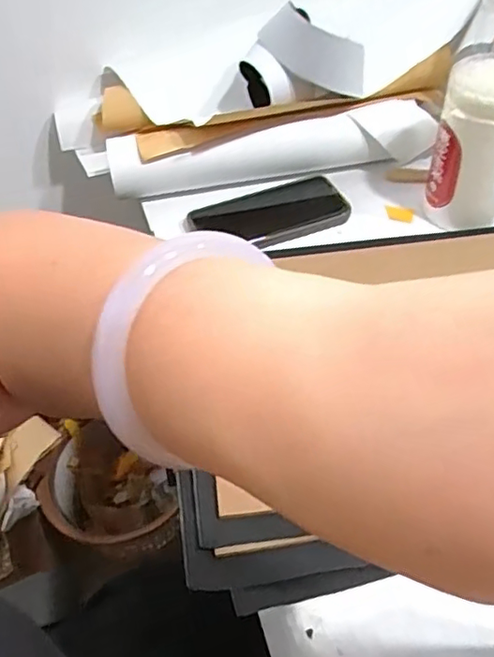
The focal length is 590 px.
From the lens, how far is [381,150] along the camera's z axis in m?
0.640

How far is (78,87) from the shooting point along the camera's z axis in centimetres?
73.4

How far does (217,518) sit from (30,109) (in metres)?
0.637

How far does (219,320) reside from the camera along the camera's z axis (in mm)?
167

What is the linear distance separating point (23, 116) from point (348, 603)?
28.88 inches

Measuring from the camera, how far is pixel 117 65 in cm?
70.2

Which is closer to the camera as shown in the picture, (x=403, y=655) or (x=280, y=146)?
(x=403, y=655)

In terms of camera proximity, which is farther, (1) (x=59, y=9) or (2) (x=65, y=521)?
(2) (x=65, y=521)

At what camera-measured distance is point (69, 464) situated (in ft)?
3.321

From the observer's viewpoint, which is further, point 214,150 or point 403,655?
point 214,150

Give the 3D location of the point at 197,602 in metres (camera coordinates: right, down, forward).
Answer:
(-0.042, 0.228, 0.492)

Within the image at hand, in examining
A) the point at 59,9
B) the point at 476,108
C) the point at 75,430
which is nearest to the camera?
the point at 476,108

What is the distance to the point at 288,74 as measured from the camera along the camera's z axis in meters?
0.612

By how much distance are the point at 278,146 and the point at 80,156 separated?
26.0 cm

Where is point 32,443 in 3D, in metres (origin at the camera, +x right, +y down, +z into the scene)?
(-0.301, 0.161, 0.814)

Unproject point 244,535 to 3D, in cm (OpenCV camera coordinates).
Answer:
(-0.2, 13.8, 39.4)

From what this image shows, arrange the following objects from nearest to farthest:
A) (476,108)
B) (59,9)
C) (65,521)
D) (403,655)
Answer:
1. (403,655)
2. (476,108)
3. (59,9)
4. (65,521)

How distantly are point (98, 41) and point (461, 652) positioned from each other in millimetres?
660

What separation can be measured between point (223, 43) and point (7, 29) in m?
0.268

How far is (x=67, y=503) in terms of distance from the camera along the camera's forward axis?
3.298 ft

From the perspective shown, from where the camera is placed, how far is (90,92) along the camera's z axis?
73.8cm

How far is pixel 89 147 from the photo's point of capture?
2.337 feet

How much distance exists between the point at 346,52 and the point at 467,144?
163mm
